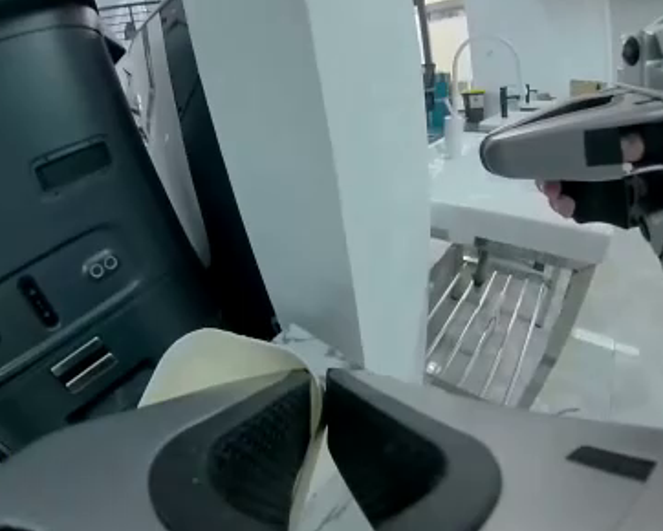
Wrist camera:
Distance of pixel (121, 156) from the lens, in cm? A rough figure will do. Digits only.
36
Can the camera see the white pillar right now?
yes
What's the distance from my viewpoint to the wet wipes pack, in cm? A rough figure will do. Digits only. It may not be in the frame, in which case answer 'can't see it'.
can't see it
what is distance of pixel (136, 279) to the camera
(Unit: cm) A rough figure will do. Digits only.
42
